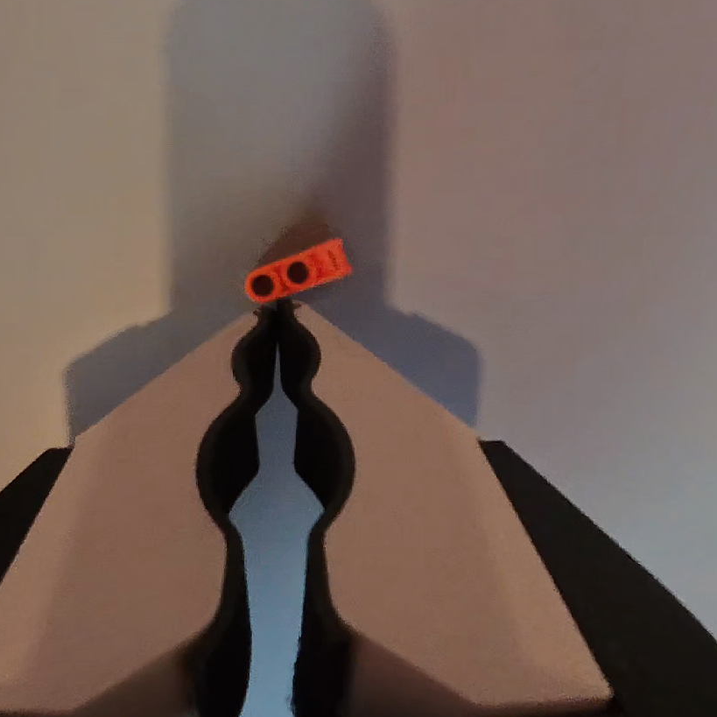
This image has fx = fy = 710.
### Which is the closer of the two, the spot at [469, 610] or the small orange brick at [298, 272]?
the spot at [469, 610]

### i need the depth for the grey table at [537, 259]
roughly 16.8 cm

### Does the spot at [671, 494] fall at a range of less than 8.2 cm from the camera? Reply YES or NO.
NO

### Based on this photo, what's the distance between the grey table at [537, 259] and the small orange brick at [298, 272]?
roughly 5.6 cm

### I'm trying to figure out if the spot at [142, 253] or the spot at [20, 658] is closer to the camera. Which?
the spot at [20, 658]

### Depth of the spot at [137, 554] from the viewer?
roughly 7.7 cm

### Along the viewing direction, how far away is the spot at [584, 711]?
roughly 6.6 cm

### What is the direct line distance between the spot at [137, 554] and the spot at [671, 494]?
roughly 14.3 cm

